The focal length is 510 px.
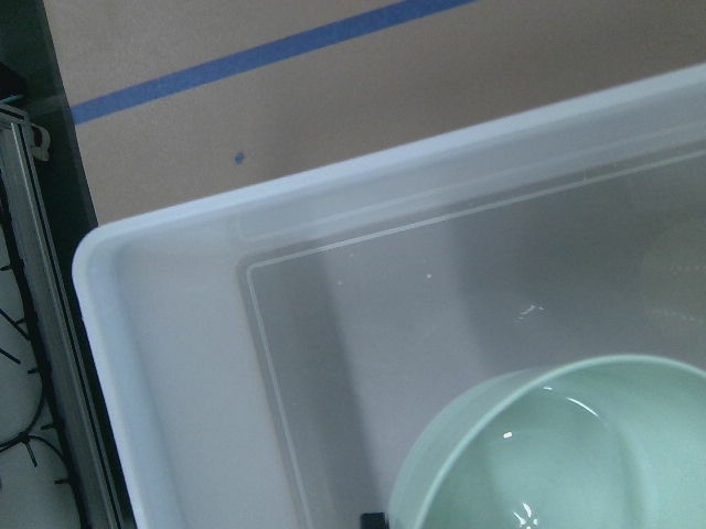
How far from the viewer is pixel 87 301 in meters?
0.149

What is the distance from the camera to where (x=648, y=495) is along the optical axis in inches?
7.76

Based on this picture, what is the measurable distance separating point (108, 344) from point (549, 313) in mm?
178

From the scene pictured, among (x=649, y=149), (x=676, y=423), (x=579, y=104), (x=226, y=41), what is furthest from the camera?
(x=226, y=41)

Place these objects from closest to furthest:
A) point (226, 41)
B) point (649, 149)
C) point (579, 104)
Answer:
point (579, 104) < point (649, 149) < point (226, 41)

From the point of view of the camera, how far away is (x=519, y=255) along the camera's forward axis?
23.1 cm

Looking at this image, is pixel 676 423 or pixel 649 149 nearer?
pixel 676 423

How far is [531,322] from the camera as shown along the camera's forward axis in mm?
231

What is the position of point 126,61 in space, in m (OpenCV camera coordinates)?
(-0.113, -0.103, 0.254)

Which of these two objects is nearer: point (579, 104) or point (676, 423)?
point (579, 104)

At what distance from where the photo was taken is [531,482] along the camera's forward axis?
213 millimetres

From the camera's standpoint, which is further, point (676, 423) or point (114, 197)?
point (114, 197)

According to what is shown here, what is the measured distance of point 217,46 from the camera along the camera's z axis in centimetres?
24.8

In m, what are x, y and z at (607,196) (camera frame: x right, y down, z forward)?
(0.111, -0.031, 0.225)

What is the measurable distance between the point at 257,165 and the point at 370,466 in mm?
153

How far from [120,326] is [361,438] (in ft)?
0.419

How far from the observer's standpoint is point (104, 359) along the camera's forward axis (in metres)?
0.151

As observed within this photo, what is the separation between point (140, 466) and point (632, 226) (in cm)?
21.5

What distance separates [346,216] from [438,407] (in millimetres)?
98

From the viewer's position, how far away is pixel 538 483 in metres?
0.213

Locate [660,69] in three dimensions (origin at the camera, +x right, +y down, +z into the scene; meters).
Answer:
(0.133, -0.086, 0.222)

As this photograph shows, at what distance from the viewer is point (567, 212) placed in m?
0.228

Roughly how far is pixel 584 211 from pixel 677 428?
94 millimetres
